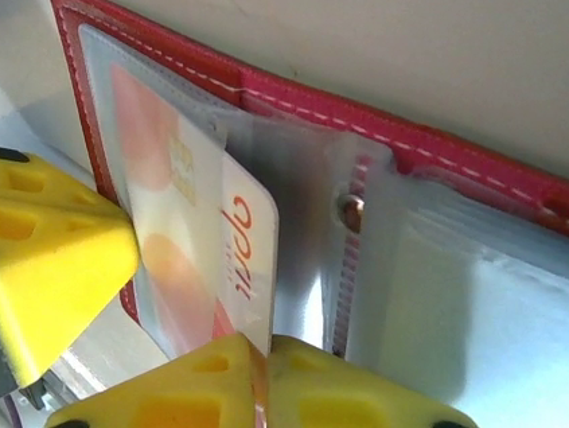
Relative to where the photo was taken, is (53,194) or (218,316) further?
(53,194)

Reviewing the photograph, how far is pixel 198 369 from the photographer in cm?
7.9

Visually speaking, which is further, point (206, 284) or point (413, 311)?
point (206, 284)

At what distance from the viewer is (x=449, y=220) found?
0.066 m

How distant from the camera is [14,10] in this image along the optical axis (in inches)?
5.05

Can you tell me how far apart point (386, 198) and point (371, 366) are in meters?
0.033

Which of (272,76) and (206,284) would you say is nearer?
(272,76)

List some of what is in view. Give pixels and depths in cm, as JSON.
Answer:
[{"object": "credit card", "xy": [210, 242], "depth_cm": 9.4}, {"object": "card holder", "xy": [472, 155], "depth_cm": 6.5}]

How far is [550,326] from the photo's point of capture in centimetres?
6.4

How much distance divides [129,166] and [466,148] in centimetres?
7.4

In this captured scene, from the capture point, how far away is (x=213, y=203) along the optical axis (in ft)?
0.287

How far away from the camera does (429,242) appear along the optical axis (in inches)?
2.64

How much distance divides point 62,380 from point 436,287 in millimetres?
313

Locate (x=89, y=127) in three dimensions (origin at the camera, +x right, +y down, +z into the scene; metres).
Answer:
(-0.047, -0.021, 0.123)

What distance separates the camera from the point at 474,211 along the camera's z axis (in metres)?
0.066

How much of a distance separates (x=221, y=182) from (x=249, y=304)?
21mm

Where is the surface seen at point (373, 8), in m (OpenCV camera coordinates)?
(0.011, -0.026, 0.065)

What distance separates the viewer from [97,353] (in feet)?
0.782
